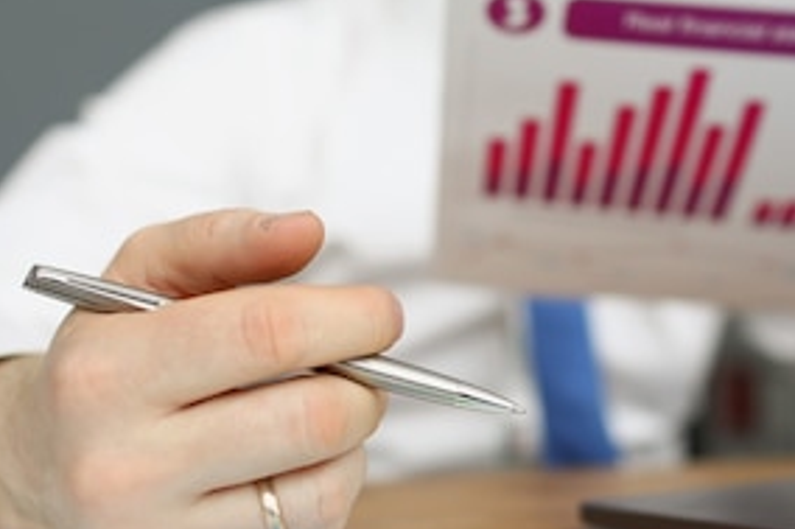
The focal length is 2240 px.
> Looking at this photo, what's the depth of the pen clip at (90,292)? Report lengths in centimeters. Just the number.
60.8
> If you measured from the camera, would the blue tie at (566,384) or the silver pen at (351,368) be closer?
silver pen
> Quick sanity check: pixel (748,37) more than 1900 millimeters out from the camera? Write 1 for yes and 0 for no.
0
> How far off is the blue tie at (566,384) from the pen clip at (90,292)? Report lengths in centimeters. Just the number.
49.4
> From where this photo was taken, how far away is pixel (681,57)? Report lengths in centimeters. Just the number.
86.5
